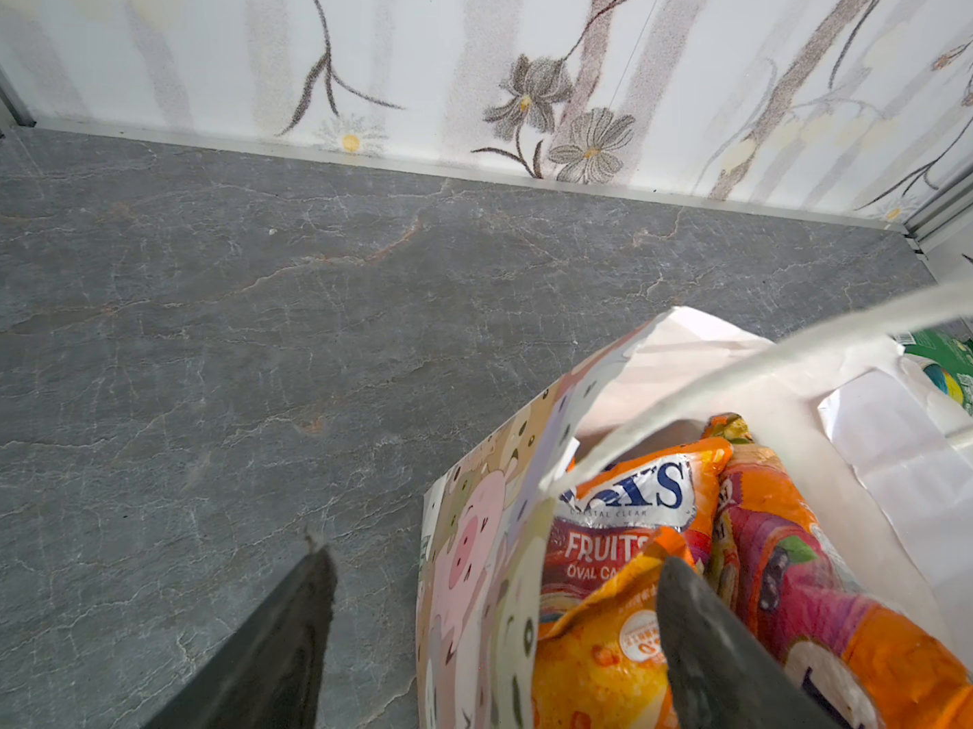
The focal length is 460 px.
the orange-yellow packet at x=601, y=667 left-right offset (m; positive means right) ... +0.03
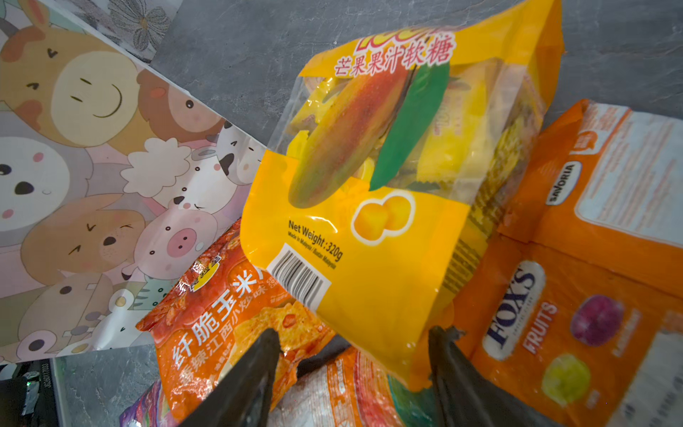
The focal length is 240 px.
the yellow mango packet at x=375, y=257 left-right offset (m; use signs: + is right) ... +0.01
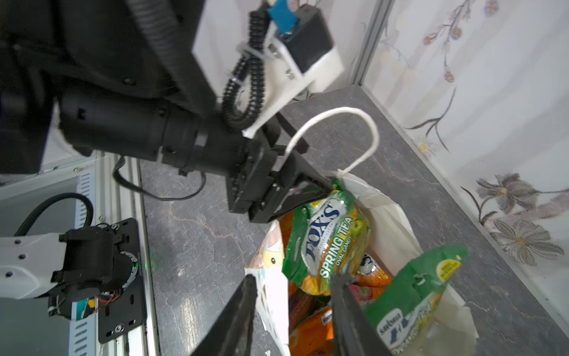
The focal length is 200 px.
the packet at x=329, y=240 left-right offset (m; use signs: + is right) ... +0.04
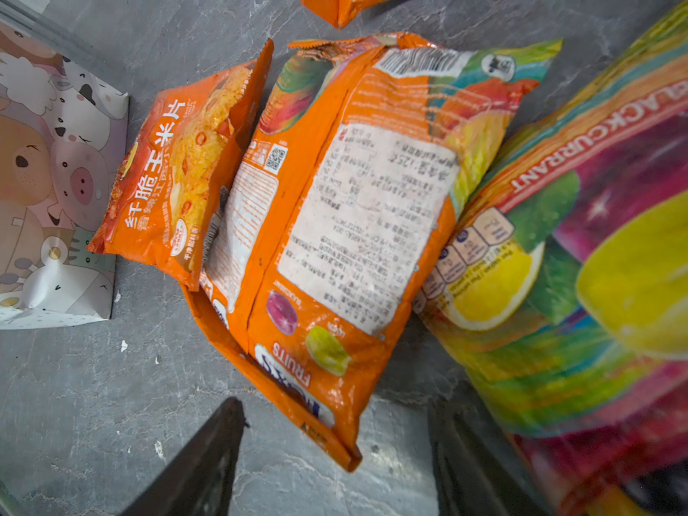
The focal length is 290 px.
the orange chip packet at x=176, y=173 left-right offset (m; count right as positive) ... -0.09
